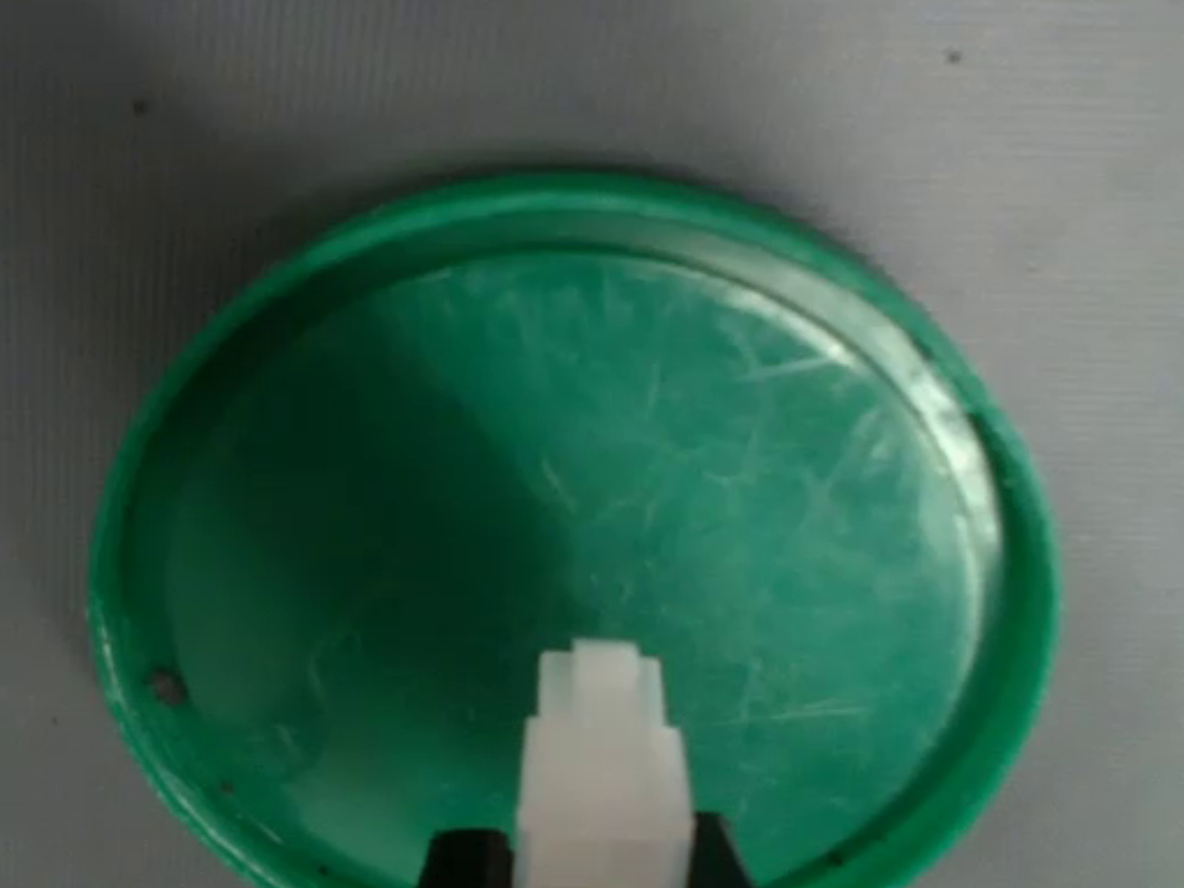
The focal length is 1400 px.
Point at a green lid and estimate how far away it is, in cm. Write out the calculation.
Position in the image: (698, 450)
Edge pixels: (88, 564), (1054, 553)
Size in pixels = √((1054 − 88)² + (564 − 553)²) = 966 px
True size ≈ 8.5 cm
Distance = focal length × true size / size in pixels = 1400 × 8.5 / 966 = 12.3 cm
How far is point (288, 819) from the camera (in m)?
0.145
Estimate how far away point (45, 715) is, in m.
0.143
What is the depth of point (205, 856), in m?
0.153
